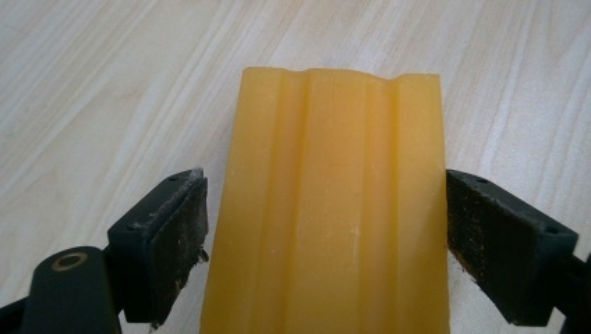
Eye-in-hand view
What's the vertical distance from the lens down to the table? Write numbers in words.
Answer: thirteen centimetres
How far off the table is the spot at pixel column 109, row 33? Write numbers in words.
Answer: zero centimetres
